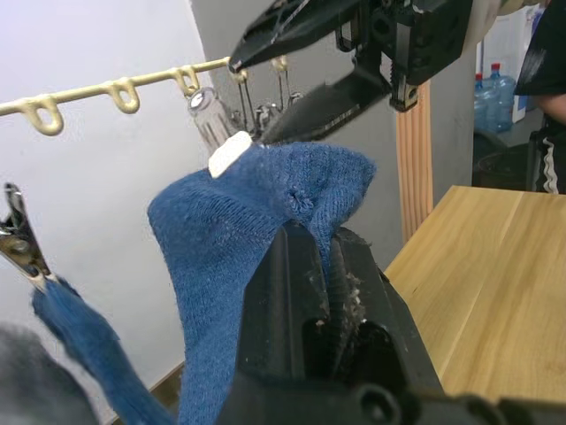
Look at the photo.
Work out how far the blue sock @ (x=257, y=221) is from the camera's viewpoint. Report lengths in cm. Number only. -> 11.6
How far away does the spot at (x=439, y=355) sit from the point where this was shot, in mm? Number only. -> 308
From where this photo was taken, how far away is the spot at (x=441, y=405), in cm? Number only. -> 5.0
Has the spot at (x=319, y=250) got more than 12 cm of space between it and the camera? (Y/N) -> N
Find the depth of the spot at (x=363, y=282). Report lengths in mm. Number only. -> 72
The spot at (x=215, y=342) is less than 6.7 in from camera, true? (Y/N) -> Y
